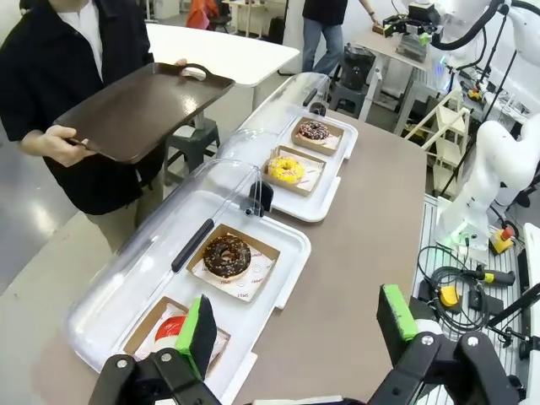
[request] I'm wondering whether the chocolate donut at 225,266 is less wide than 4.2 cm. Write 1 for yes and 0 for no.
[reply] 0
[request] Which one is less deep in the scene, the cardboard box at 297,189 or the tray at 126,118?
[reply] The tray.
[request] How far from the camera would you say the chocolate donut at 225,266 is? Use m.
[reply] Approximately 0.571 m.
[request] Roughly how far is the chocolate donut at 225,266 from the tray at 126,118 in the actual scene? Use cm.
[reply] Approximately 38.2 cm.
